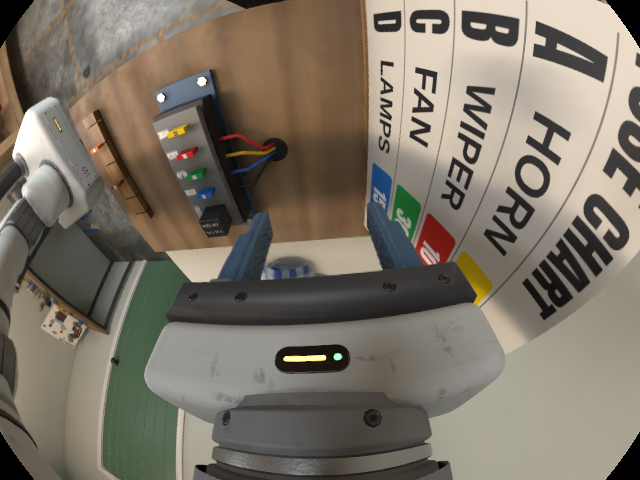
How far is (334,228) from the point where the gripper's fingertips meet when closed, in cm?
15.2

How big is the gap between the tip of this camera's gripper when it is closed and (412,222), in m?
0.09

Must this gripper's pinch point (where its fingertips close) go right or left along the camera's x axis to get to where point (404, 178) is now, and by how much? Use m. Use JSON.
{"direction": "right", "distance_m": 0.073}

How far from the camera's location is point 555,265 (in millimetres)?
67

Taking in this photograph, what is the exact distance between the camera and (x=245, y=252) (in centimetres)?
11.7

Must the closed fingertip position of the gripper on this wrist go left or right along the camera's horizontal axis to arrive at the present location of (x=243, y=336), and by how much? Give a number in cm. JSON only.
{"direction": "left", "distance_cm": 2.1}

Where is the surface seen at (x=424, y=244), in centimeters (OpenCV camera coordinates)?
(9.1, 0.4, 18.2)

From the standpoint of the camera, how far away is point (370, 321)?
0.06 m

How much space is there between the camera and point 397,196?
0.20 meters

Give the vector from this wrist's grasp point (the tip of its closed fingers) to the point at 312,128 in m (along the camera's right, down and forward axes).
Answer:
(-0.006, -0.095, 0.042)

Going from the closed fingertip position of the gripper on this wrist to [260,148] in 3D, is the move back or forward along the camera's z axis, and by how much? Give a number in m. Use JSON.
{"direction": "forward", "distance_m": 0.041}

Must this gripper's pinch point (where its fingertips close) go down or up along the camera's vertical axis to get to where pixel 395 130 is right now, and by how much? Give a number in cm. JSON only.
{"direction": "up", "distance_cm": 7.4}

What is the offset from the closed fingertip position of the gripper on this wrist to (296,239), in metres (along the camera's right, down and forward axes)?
(-0.033, 0.015, 0.166)

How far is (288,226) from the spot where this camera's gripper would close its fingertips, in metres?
0.15

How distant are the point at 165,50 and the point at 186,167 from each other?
12.8cm

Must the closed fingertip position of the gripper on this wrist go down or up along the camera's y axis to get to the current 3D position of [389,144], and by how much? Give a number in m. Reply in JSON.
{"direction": "up", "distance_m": 0.068}

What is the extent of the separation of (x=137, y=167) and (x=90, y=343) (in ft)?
7.65

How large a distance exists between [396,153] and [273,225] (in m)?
0.19

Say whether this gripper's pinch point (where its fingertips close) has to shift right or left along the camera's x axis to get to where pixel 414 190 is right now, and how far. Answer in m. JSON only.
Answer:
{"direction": "right", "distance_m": 0.079}

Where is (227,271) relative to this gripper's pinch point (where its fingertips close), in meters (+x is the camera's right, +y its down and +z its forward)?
(-0.045, 0.031, -0.059)
